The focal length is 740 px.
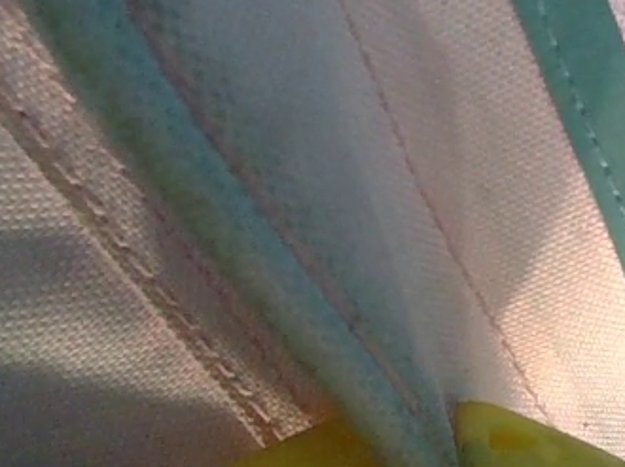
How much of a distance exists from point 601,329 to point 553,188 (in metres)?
0.03

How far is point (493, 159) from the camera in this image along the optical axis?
110 mm

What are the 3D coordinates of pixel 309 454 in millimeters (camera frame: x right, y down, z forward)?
(0, 22, 77)

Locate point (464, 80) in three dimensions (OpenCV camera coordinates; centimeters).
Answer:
(2.2, -2.2, 10.5)

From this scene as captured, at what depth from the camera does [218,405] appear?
0.294ft

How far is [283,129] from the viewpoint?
84mm

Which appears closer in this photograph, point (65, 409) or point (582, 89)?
point (65, 409)

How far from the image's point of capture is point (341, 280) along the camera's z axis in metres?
0.08

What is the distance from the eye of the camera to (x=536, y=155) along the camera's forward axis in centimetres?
11.2

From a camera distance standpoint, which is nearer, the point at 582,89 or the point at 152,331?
the point at 152,331

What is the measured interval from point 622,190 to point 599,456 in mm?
58

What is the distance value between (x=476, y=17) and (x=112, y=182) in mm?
56

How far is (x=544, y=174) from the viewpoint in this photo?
113mm

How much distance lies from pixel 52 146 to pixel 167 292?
0.02 meters

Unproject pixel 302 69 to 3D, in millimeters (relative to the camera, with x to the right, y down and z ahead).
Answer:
(-1, -19, 86)

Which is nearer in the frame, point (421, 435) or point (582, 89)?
point (421, 435)

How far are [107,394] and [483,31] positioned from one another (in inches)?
2.70

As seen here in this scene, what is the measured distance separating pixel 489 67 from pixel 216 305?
0.05 m

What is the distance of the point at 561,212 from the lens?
0.12 m

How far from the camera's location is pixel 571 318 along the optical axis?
124 mm

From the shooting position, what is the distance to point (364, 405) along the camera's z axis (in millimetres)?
76
